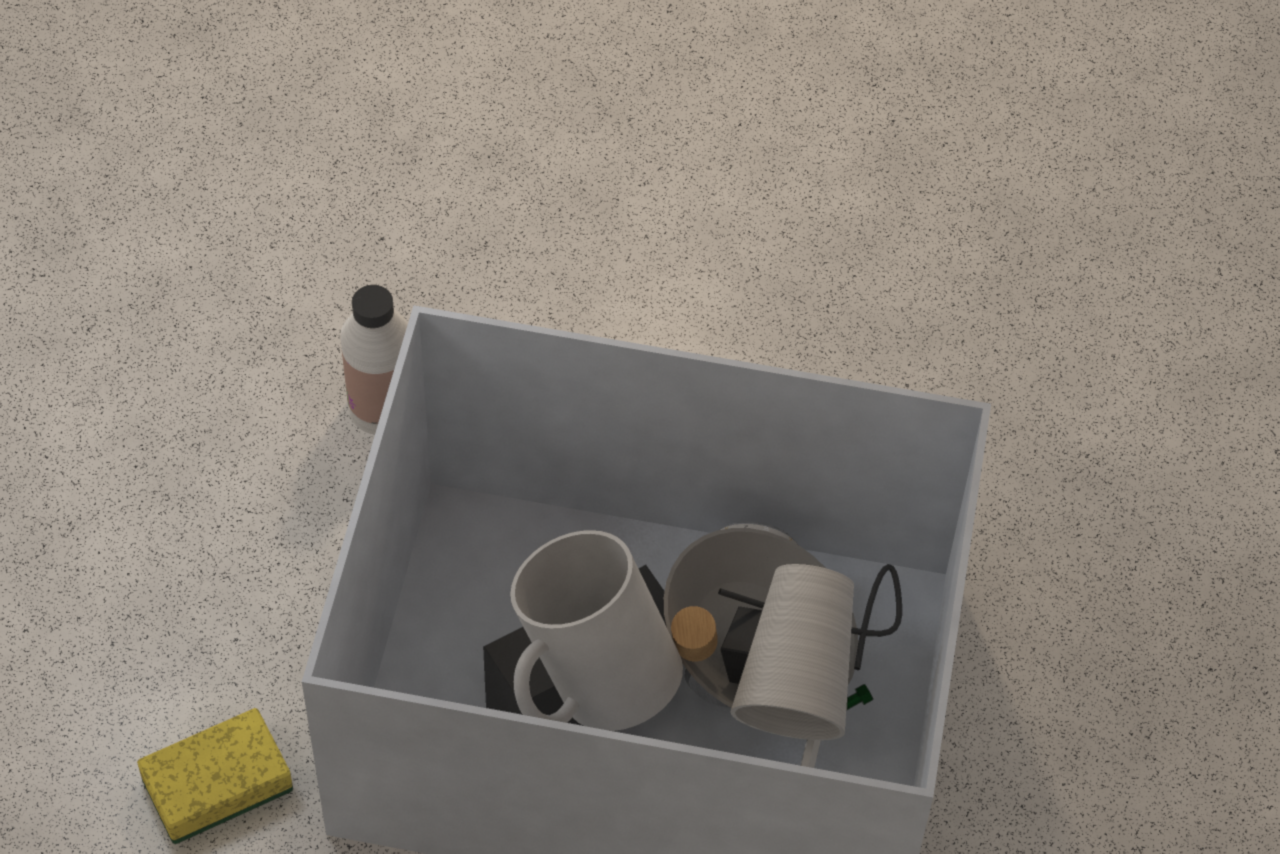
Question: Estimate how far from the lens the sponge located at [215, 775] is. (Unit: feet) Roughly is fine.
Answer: 6

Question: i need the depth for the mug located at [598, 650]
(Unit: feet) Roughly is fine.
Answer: 6

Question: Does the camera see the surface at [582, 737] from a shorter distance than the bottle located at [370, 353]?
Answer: Yep.

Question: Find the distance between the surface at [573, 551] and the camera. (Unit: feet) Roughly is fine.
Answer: 6

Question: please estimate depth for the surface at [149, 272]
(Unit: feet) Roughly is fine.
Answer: 7

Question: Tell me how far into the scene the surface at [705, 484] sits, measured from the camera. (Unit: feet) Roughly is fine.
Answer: 7

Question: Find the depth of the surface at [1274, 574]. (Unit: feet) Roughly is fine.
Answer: 7

